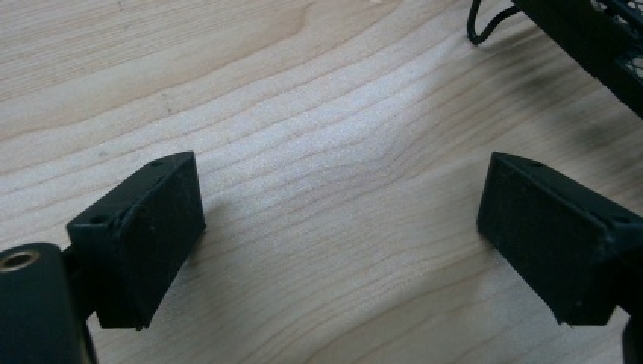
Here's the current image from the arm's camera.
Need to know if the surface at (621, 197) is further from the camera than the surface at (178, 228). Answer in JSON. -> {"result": true}
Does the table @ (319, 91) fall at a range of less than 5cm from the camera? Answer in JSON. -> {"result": false}
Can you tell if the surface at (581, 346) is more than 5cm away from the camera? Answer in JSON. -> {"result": true}
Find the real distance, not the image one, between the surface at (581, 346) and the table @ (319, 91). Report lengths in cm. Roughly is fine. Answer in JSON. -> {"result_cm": 11}
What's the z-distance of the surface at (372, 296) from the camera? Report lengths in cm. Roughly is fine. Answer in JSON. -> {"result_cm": 10}
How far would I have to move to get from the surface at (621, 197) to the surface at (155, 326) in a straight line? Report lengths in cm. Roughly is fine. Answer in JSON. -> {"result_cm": 15}
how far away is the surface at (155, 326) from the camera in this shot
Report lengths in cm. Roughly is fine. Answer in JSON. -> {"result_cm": 9}
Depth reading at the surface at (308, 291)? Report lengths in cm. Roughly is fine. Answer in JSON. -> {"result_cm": 9}
